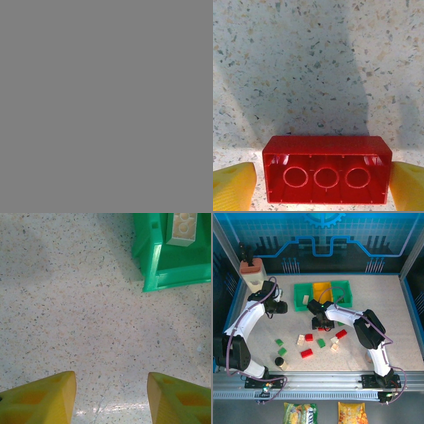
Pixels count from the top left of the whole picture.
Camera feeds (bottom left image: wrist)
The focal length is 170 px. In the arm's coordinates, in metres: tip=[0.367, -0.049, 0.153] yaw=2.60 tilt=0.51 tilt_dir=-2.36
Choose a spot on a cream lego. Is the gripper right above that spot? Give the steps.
Cream lego: at (182, 228)
Spot straight below the gripper: (98, 345)
Gap right in the picture ≈ 0.107 m
Gap up in the picture ≈ 0.152 m
Picture right, in the arm's axes = (cos(yaw), sin(yaw)) = (cos(2.60), sin(2.60)) = (-0.857, 0.516)
Picture up, in the arm's axes = (-sin(yaw), cos(yaw)) = (-0.516, -0.857)
Move = gap right × picture right + gap up × picture up = 0.107 × (-0.857, 0.516) + 0.152 × (-0.516, -0.857) = (-0.170, -0.075) m
New position = tip + move = (0.367, -0.049) + (-0.170, -0.075) = (0.197, -0.124) m
Length of the move = √((-0.170)² + (-0.075)²) = 0.186 m
Lined up (within 0.02 m)? 0.186 ≥ 0.02, so no
